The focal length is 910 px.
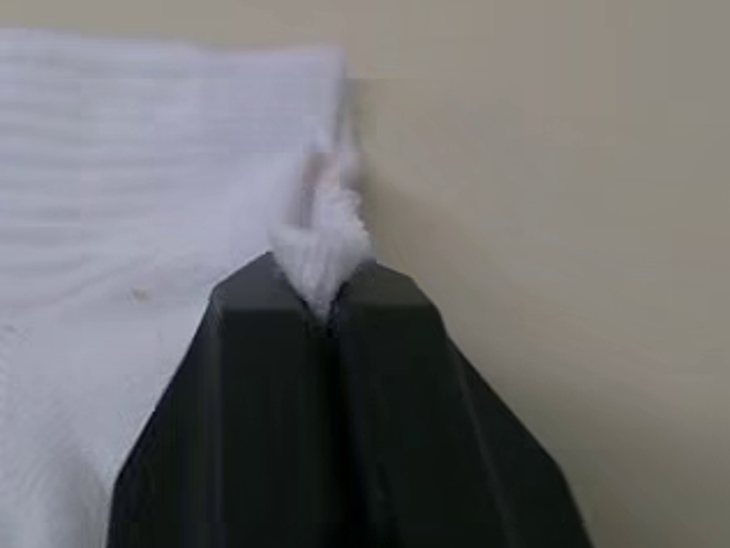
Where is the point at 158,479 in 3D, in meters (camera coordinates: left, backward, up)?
(0.015, -0.066, -0.015)

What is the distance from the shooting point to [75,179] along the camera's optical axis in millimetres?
121

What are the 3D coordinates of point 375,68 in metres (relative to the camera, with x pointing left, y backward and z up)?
(-0.001, -0.127, 0.029)

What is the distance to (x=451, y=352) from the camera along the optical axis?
0.245ft

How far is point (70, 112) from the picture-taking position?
0.414 ft

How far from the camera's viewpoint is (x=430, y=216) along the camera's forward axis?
114mm

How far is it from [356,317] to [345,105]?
0.05 meters

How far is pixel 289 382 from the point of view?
0.07m

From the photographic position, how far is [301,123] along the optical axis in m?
0.12

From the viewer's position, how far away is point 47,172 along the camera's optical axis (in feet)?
0.40

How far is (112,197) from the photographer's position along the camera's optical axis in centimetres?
11.9

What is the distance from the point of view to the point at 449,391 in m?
0.07

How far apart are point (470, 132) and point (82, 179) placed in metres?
0.05

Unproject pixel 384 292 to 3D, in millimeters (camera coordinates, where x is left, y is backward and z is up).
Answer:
(-2, -82, -1)

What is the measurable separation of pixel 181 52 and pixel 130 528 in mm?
85
